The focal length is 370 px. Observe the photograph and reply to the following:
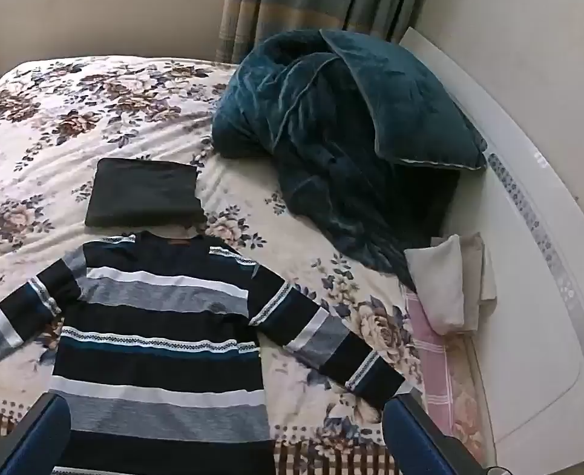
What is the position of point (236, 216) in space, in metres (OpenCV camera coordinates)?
(-0.136, -0.052, 0.920)

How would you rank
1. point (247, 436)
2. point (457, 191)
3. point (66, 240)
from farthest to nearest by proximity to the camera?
point (457, 191) > point (66, 240) > point (247, 436)

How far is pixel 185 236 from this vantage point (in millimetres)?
836

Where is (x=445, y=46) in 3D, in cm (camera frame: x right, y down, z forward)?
(65.0, -76.8, 126.7)

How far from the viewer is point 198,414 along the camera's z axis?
0.525 m

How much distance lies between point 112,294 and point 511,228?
3.089 ft

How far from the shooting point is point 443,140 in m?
0.921

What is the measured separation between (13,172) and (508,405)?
141.1 centimetres

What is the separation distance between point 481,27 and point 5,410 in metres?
1.673

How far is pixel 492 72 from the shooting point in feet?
3.269

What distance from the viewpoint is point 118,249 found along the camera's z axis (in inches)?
28.76

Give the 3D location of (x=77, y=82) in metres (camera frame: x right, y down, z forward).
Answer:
(-0.784, -0.636, 1.178)

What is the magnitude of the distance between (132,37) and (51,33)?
42.9 cm

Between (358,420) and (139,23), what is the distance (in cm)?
178.9

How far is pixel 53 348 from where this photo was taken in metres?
0.539

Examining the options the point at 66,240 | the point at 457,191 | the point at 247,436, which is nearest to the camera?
the point at 247,436

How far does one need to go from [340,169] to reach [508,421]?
0.753m

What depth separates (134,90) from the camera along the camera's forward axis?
3.958 ft

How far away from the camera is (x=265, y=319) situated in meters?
0.671

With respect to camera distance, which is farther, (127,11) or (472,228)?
(127,11)

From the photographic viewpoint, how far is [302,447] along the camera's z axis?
535 mm

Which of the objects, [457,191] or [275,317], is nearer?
[275,317]

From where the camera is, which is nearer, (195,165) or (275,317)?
(275,317)
